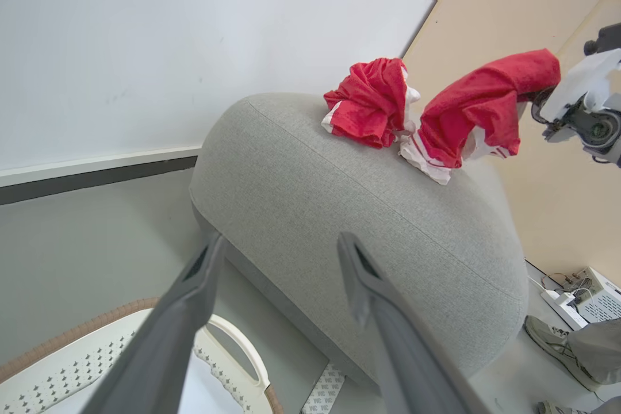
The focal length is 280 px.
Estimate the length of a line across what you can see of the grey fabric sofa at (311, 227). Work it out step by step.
Real span: about 54.9 cm
Edges: (192, 178), (525, 315)
Apparent span = sqrt((525 - 192)^2 + (315 - 178)^2) = 360 px
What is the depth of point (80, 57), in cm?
44.1
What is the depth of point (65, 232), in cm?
50.6
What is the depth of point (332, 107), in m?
0.46
